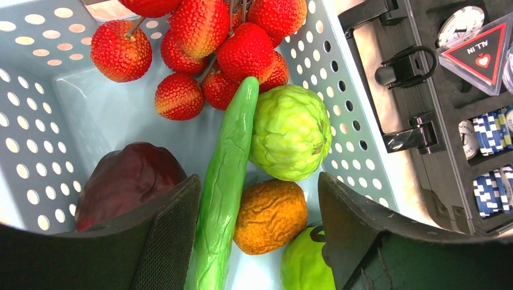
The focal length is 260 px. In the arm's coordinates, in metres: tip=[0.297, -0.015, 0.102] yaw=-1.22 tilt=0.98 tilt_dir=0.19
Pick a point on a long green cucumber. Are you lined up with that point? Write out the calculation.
Long green cucumber: pixel (219, 202)
Spot straight below the gripper: (238, 175)
Offset right in the picture ≈ -0.020 m
Offset up in the picture ≈ -0.017 m
Picture right, in the arm's axes = (cos(yaw), sin(yaw)) = (cos(-1.22), sin(-1.22)) = (0.344, -0.939)
Picture up, in the arm's axes = (-sin(yaw), cos(yaw)) = (0.939, 0.344)
Move = offset right × picture right + offset up × picture up = -0.020 × (0.344, -0.939) + (-0.017) × (0.939, 0.344) = (-0.023, 0.013) m
New position = tip + move = (0.297, -0.015) + (-0.023, 0.013) = (0.274, -0.002) m
Length of the move = √((-0.023)² + 0.013²) = 0.026 m
Lined up (within 0.02 m)? 0.026 ≥ 0.02, so no
